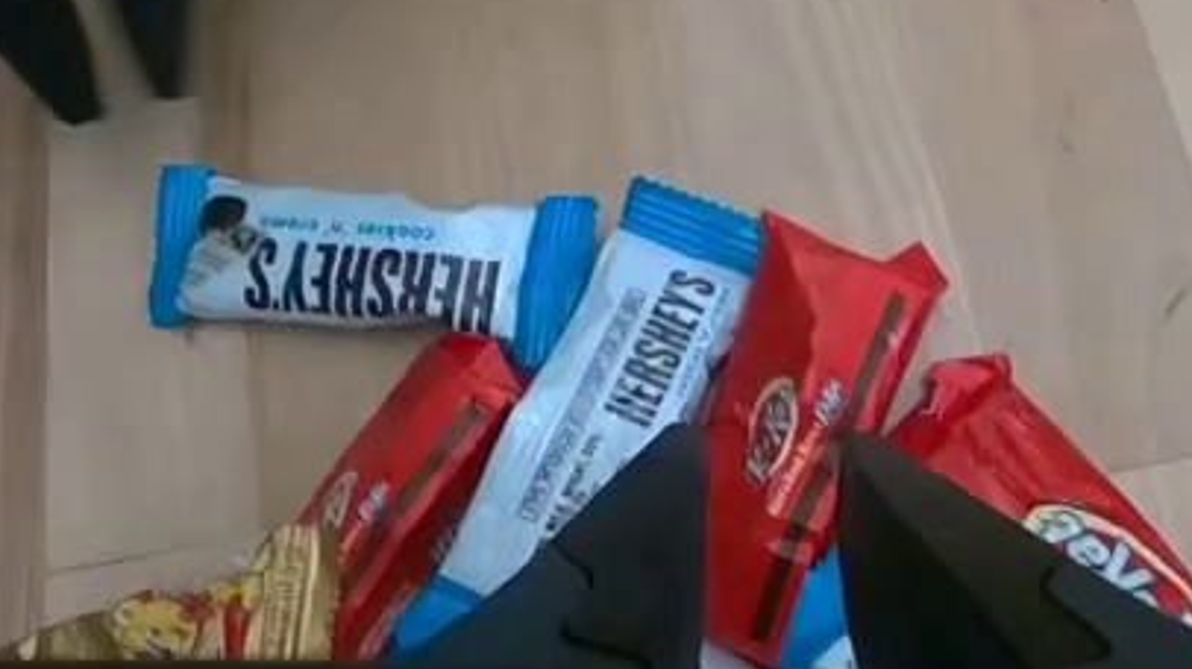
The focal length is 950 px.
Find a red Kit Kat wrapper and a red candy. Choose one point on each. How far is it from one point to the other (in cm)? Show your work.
Red Kit Kat wrapper: at (841, 306), depth ≈ 16.4 cm
Red candy: at (985, 438), depth ≈ 16.0 cm
Gap across the image ≈ 3.3 cm
Depth gap = 16.4 − 16.0 = 0.4 cm
Total distance = √(gap across the image² + depth gap²) = √(3.3² + 0.4²) = 3.3 cm
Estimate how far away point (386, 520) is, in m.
0.158
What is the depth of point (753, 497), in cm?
15.7
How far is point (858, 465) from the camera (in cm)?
9.6
